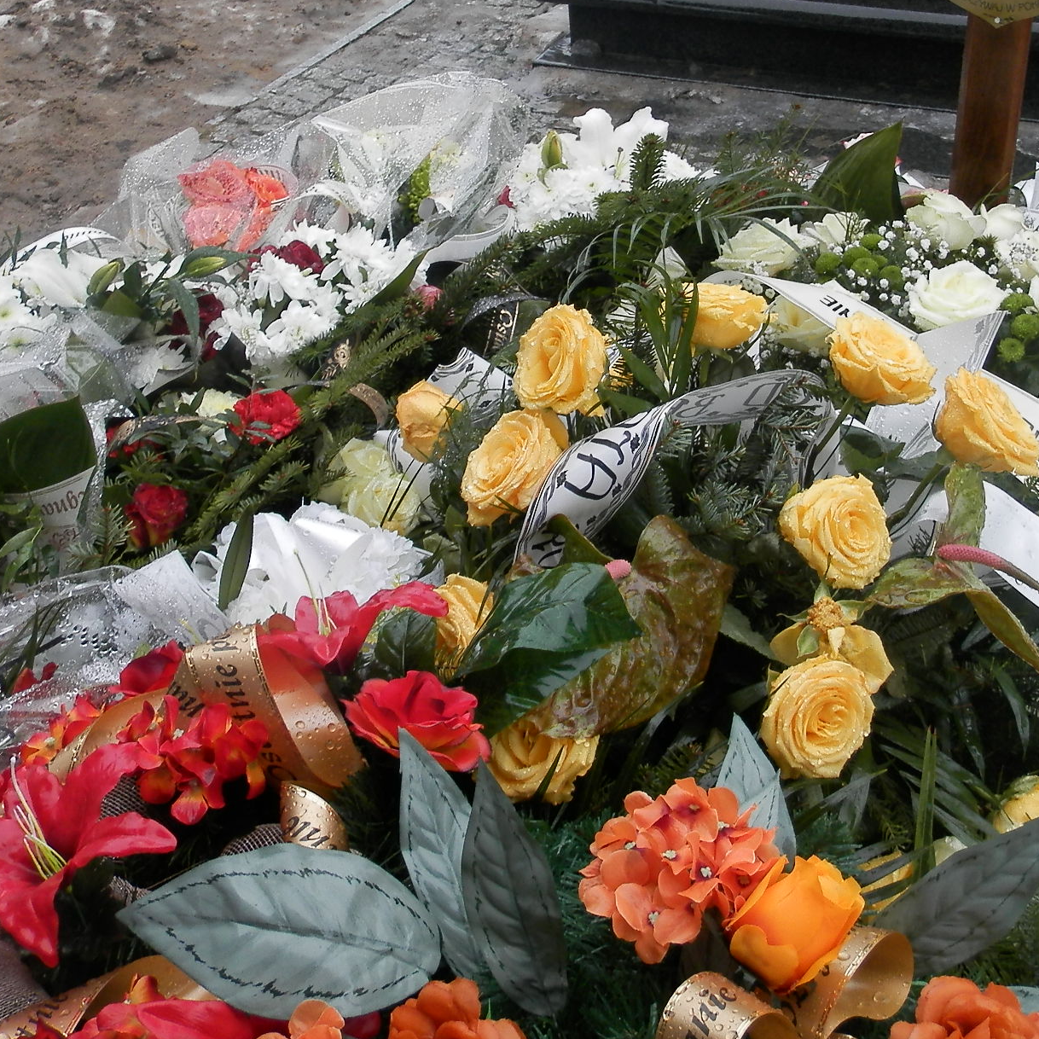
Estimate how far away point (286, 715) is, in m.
0.96
